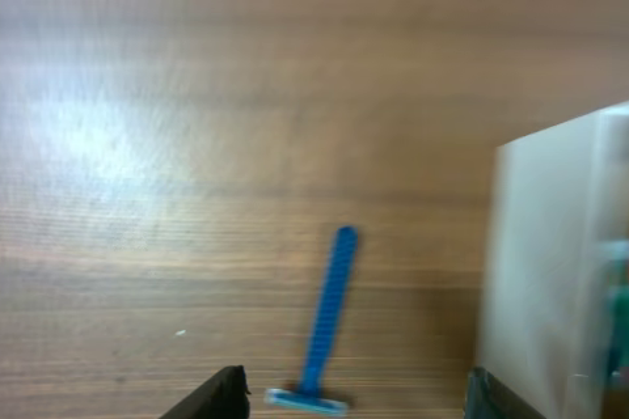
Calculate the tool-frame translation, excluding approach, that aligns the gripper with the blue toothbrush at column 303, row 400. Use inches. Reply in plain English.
For the TCP to aim directly at the blue toothbrush at column 303, row 400, the required in-plane correction is 1.3 inches left and 5.3 inches down.

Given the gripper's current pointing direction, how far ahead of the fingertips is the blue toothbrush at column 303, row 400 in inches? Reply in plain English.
The along-axis distance from the fingertips to the blue toothbrush at column 303, row 400 works out to 4.8 inches.

